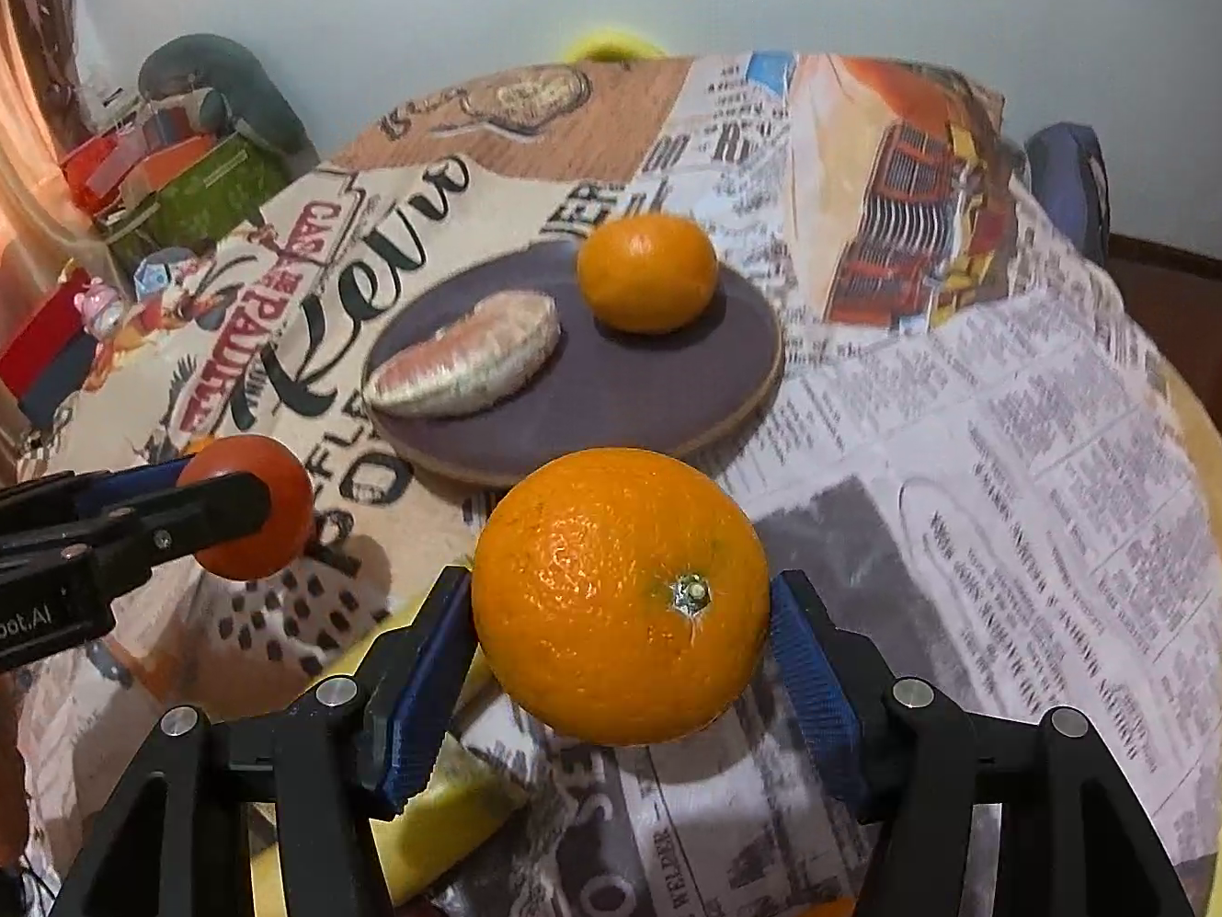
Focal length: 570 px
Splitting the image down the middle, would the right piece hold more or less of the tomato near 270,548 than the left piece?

Less.

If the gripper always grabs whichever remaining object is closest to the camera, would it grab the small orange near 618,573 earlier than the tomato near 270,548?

Yes.

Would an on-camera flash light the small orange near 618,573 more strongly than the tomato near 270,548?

Yes.

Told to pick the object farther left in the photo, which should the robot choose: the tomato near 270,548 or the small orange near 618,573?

The tomato.

